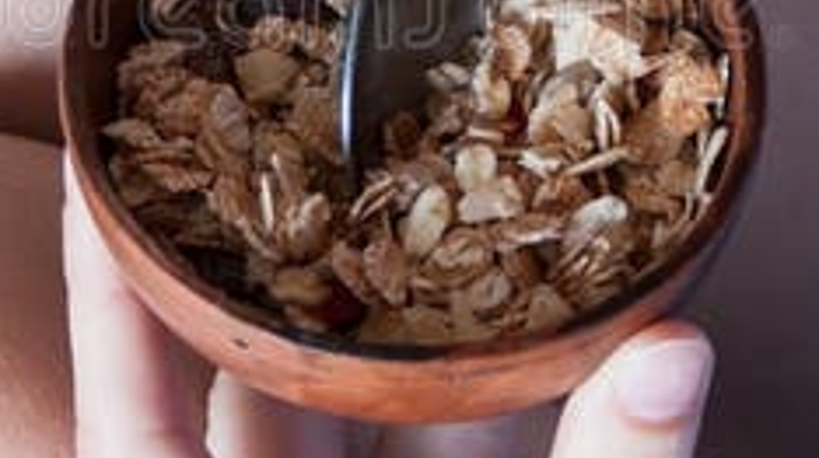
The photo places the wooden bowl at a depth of 67.1 cm.
